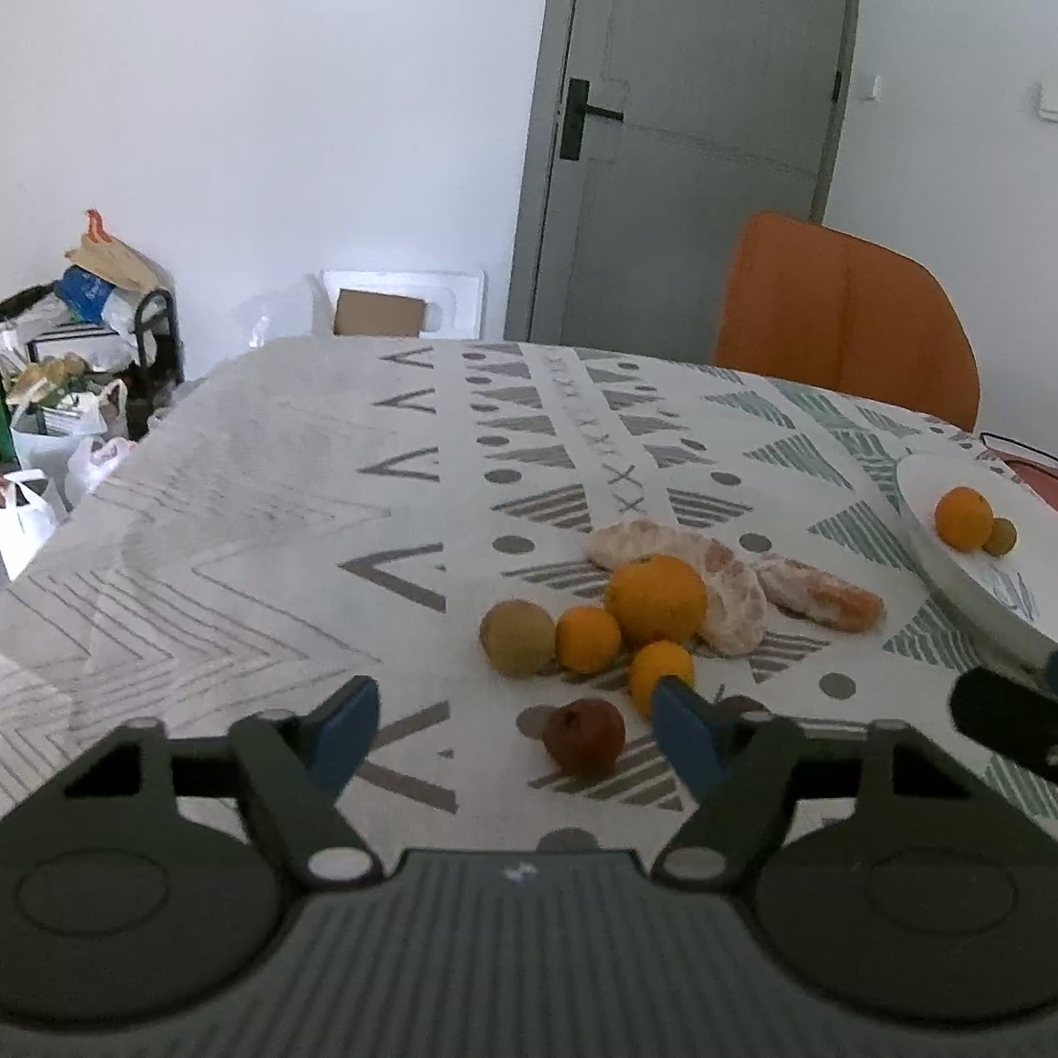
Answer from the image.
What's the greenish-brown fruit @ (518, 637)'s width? To grasp the greenish-brown fruit @ (518, 637), the gripper must open about 2.6 centimetres.
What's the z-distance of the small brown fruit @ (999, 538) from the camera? Looking through the camera, the small brown fruit @ (999, 538) is about 31.1 centimetres away.
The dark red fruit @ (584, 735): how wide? The dark red fruit @ (584, 735) measures 2.6 centimetres across.
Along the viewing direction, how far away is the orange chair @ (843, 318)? From where the picture was taken, the orange chair @ (843, 318) is about 75.5 centimetres away.
